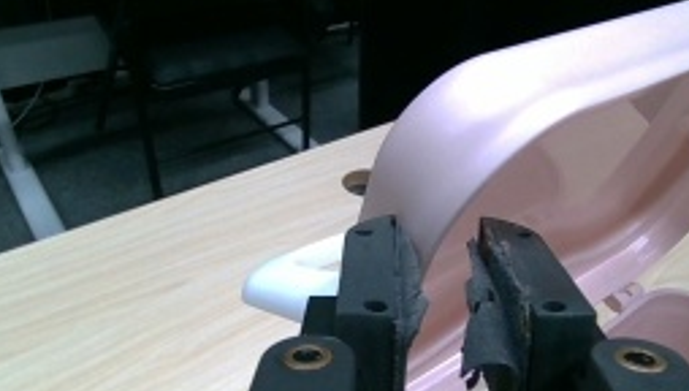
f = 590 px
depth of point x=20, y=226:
151 centimetres
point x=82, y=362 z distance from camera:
40 centimetres
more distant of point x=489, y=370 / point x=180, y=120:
Point x=180, y=120
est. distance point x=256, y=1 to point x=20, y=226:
81 centimetres
